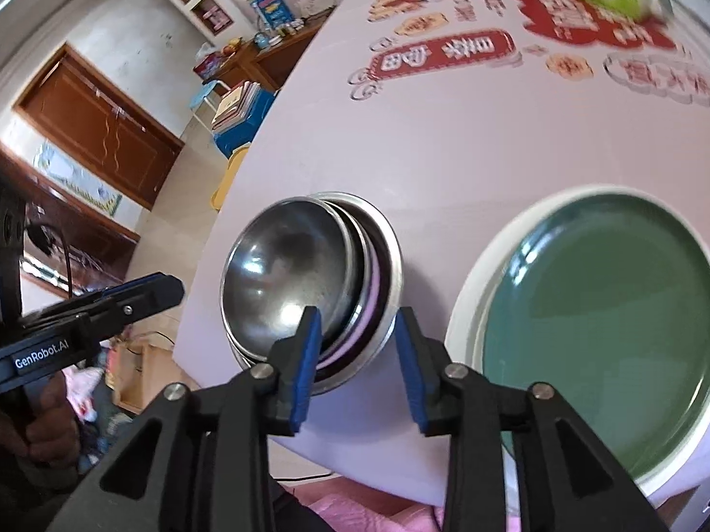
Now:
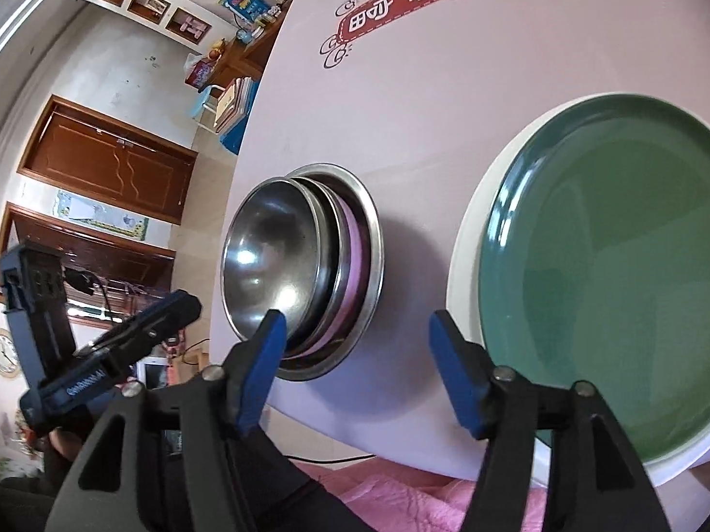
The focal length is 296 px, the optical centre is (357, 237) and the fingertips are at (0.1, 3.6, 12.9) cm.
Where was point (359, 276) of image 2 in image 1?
[374, 307]
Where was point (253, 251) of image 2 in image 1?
[262, 261]
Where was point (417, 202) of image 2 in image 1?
[429, 246]
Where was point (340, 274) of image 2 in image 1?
[361, 302]
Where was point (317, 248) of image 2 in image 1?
[345, 274]
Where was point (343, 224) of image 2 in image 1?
[369, 256]
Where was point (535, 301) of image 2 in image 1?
[527, 347]
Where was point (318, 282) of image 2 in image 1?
[341, 302]
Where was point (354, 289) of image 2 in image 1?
[368, 318]
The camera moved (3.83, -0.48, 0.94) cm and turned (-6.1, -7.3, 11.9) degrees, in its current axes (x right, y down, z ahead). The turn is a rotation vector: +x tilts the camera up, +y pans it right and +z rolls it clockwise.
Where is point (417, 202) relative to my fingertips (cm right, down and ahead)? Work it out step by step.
In image 1: (429, 246)
Lens distortion: small
Corrected for the turn = (429, 246) rotated by (6.1, 7.3, -11.9) degrees = (468, 195)
Shift in x = 468 - 417 = 51 px
Pixels from centre = 468 - 357 = 111 px
Depth = (focal length * move right - pixels from centre * move ahead) / shift = (296 * 3.83 - 111 * 0.94) / 51 = (1133.68 - 104.34) / 51 = 1029.34 / 51 = 20.2 cm
Right of the camera = (x - centre x) * depth / focal length = (417 - 357) * 20.2 / 296 = 4.1 cm
Down from the camera = (y - centre y) * depth / focal length = (202 - 237) * 20.2 / 296 = -2.4 cm
From the fingertips = (right, down, depth) - fingertips = (4.1, -2.4, 20.2) - (0.1, 3.6, 12.9) = (4.0, -6.0, 7.3) cm
Between the fingers? no
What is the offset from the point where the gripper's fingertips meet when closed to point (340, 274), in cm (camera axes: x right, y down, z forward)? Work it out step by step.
In image 1: (361, 302)
Lens distortion: small
Corrected for the turn = (361, 302) rotated by (6.1, 7.3, -11.9) degrees = (408, 264)
Shift in x = 408 - 340 = 68 px
Pixels from centre = 408 - 357 = 51 px
Depth = (focal length * move right - pixels from centre * move ahead) / shift = (296 * 3.83 - 51 * 0.94) / 68 = (1133.68 - 47.94) / 68 = 1085.74 / 68 = 16.0 cm
Right of the camera = (x - centre x) * depth / focal length = (340 - 357) * 16.0 / 296 = -0.9 cm
Down from the camera = (y - centre y) * depth / focal length = (274 - 237) * 16.0 / 296 = 2.0 cm
From the fingertips = (right, down, depth) - fingertips = (-0.9, 2.0, 16.0) - (0.1, 3.6, 12.9) = (-1.0, -1.6, 3.1) cm
Between the fingers? no
